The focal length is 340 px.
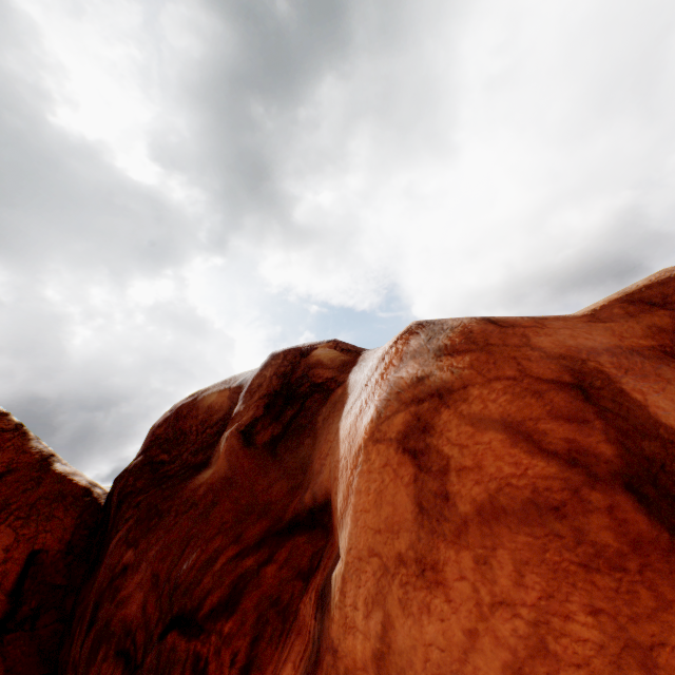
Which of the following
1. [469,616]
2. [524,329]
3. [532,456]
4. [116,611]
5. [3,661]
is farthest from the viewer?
[3,661]

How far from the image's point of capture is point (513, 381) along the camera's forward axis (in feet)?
11.3

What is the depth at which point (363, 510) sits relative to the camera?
136 inches

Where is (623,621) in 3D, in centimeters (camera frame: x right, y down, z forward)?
(168, 167, 199)

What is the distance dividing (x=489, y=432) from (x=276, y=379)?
6.18 metres

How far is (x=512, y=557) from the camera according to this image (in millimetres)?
2479

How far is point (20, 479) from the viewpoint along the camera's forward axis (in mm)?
9852

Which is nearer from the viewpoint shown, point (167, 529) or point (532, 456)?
point (532, 456)

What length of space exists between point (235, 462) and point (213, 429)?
3.77m

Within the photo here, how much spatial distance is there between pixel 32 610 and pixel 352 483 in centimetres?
1108

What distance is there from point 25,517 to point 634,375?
45.7 feet

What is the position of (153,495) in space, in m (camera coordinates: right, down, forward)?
(-4.84, 4.15, 8.88)

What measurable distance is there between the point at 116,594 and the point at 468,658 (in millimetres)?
7806

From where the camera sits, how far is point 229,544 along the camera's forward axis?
5.37m

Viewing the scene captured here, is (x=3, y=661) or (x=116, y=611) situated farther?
(x=3, y=661)

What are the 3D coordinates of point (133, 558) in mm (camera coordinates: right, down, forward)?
(-4419, 4785, 7309)

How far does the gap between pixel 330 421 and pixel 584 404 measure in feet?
13.3

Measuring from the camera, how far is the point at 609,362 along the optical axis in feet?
11.9

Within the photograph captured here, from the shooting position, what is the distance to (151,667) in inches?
187

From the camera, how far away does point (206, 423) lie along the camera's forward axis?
1073cm

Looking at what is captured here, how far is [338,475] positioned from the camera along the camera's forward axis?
459 centimetres

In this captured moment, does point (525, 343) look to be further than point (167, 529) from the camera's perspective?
No

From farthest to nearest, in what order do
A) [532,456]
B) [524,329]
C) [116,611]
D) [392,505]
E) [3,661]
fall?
[3,661]
[116,611]
[524,329]
[392,505]
[532,456]
